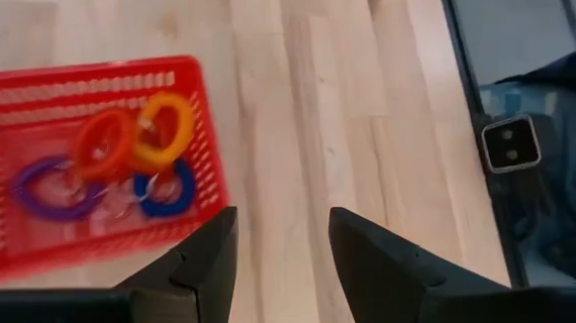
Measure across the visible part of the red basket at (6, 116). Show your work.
Real size ~ 11.1 cm
Edges: (63, 67), (80, 262)
Apparent size = sqrt((80 - 63)**2 + (262 - 67)**2) = 196 px
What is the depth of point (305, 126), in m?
0.28
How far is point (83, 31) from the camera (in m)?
0.26
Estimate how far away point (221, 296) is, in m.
0.08
